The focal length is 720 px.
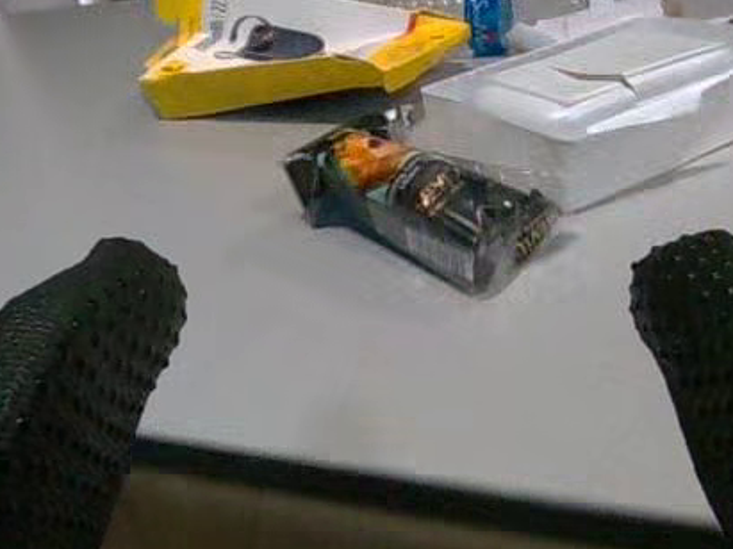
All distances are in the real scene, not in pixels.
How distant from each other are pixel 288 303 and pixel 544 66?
0.570ft

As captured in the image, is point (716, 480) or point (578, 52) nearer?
point (716, 480)

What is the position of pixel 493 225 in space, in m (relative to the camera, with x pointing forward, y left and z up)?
(0.240, -0.042, 0.017)

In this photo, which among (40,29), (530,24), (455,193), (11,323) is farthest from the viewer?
(40,29)

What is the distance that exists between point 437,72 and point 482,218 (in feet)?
0.720

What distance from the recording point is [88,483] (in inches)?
2.96

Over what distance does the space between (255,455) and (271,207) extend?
0.142 m

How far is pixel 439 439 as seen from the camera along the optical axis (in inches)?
8.09

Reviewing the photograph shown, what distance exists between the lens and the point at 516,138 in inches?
11.23

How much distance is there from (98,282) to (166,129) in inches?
14.89

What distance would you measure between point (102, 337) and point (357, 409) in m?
0.147

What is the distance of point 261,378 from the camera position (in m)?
0.238

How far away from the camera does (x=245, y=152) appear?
38.6 centimetres

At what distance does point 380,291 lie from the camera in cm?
26.2

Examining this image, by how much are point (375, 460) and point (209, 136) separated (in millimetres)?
267

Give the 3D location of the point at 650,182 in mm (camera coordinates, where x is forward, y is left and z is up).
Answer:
(289, -113, 37)

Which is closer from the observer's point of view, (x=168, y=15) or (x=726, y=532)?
(x=726, y=532)

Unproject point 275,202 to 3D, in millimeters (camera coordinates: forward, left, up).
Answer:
(331, 42, 34)

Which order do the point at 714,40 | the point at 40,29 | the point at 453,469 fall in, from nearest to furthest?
the point at 453,469
the point at 714,40
the point at 40,29

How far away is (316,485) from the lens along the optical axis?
0.685 feet

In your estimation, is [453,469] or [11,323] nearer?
[11,323]

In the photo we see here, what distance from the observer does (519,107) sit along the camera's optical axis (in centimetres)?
30.2

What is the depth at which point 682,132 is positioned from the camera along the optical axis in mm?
287
